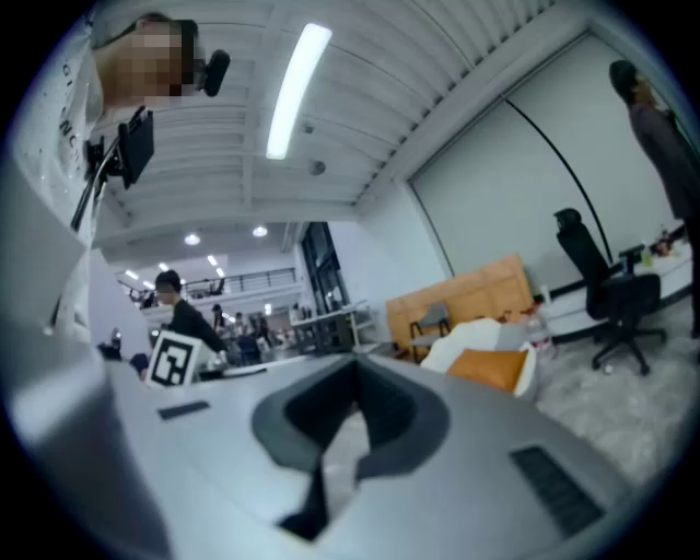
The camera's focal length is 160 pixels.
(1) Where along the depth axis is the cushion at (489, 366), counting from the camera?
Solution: 738 millimetres.
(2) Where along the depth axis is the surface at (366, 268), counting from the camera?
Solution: 3133 millimetres.
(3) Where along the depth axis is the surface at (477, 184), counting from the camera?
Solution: 1467 millimetres.
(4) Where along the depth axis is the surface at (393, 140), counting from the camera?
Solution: 1806 millimetres.
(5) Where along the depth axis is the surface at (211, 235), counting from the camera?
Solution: 5025 millimetres.
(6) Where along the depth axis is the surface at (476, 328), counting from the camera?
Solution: 1142 millimetres.
